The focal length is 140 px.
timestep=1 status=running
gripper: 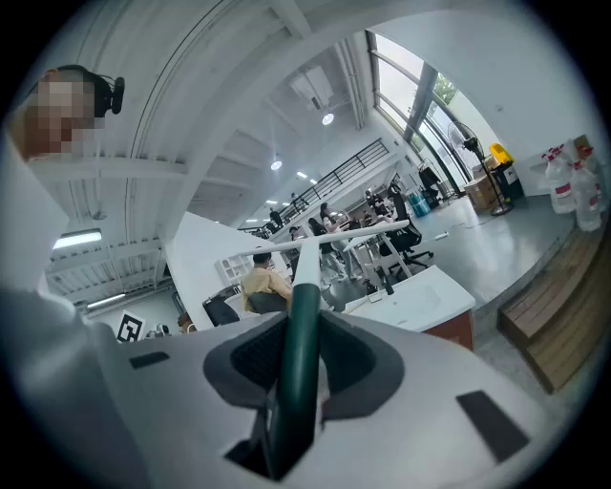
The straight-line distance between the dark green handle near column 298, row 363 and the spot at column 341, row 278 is 3.36m.
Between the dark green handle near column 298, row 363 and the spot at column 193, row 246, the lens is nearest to the dark green handle near column 298, row 363.
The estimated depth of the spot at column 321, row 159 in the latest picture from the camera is 6.17m.
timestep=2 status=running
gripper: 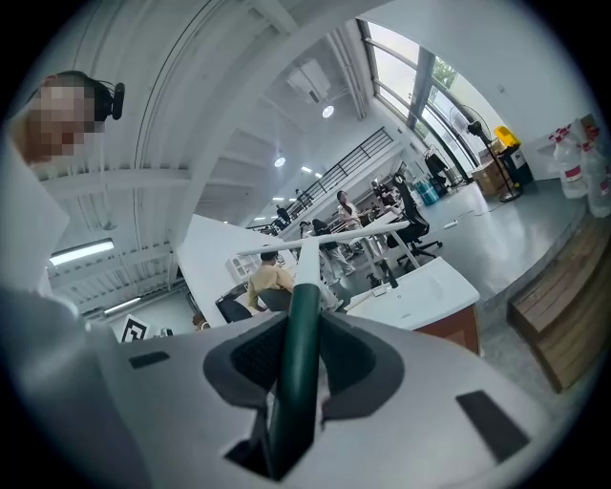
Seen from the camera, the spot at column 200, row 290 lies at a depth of 2.28m.
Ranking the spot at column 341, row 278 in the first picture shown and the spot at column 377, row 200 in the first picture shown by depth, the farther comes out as the spot at column 377, row 200 in the first picture shown.
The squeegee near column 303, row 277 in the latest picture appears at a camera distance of 0.12m.
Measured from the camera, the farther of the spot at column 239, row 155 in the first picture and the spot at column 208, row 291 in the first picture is the spot at column 239, row 155 in the first picture.
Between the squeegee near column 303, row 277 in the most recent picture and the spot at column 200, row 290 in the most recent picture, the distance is 3.05m.
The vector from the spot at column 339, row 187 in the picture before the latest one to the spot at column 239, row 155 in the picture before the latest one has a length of 4.34m.
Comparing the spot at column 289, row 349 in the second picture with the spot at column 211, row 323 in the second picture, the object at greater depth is the spot at column 211, row 323 in the second picture.
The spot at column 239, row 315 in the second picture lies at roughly 2.16m from the camera.
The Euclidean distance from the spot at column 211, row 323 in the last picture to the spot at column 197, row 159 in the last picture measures 2.54m.
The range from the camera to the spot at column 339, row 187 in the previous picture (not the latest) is 5.92m.
